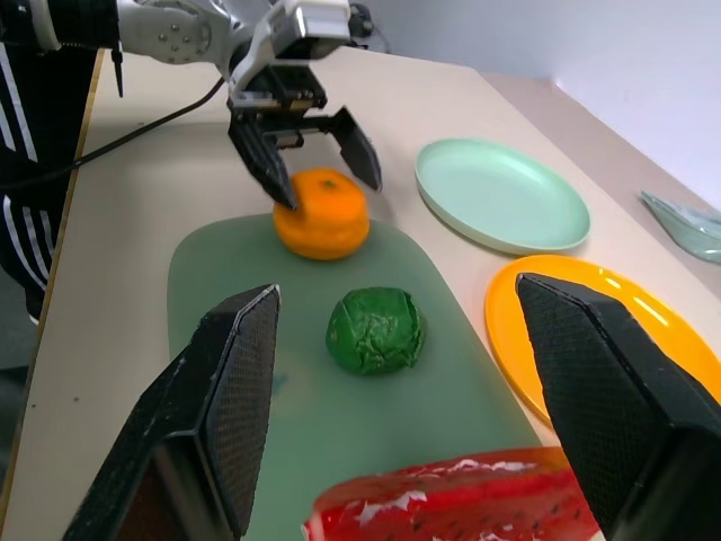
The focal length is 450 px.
Input: Could you work out the distance between the point at (451, 500) and the ball at (376, 329)?
Output: approximately 11.1 cm
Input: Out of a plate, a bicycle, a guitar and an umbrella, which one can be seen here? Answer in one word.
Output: Plate
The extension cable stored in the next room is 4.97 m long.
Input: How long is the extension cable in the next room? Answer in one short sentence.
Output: The extension cable in the next room is 4.97 m long.
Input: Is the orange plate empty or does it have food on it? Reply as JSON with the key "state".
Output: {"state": "empty"}
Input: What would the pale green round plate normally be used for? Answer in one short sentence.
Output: It is normally used for serving or holding food.
